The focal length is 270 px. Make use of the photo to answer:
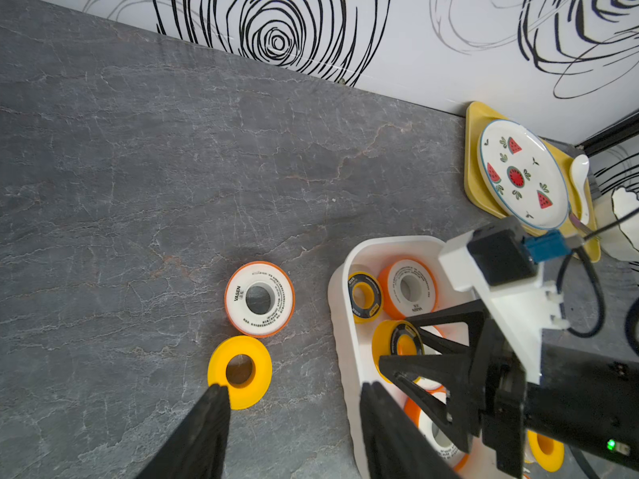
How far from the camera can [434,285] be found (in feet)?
1.153

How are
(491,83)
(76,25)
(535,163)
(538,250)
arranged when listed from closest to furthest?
(538,250) < (76,25) < (491,83) < (535,163)

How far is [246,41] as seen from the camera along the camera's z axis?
0.384m

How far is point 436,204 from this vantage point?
438mm

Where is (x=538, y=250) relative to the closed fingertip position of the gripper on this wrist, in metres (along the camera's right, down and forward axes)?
(0.136, -0.045, 0.075)

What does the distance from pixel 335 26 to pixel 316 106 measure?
0.104 metres

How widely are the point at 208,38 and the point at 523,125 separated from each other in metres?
0.638

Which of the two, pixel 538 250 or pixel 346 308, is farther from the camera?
pixel 346 308

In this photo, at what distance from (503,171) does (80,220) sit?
0.627 m

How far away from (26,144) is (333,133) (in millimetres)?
353

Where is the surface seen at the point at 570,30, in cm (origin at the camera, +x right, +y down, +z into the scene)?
(37.9, -29.9, 45.1)

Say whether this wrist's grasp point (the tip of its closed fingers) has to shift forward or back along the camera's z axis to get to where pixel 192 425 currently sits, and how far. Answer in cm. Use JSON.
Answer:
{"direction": "back", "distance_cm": 2.7}

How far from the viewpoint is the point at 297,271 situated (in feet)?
1.030

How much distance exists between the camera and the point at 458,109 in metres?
0.551

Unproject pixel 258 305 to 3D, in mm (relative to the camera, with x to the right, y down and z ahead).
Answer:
(-67, 67, 284)

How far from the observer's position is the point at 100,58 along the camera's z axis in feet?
0.967

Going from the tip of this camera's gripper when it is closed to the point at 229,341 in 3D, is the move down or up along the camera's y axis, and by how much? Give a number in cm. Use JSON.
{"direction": "down", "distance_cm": 3.7}

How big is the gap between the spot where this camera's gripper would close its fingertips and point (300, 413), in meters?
0.210

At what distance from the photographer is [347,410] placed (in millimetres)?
286

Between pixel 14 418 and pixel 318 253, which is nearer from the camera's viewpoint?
pixel 14 418

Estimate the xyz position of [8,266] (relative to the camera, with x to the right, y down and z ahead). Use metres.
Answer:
(-0.272, 0.022, 0.208)

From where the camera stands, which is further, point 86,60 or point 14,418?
point 86,60

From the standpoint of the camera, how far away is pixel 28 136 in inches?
9.53

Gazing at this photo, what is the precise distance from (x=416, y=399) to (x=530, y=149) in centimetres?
54.6

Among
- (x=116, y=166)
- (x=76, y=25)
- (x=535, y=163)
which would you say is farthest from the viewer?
(x=535, y=163)

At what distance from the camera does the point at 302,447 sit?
0.261m

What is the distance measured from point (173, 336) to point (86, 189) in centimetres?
16.6
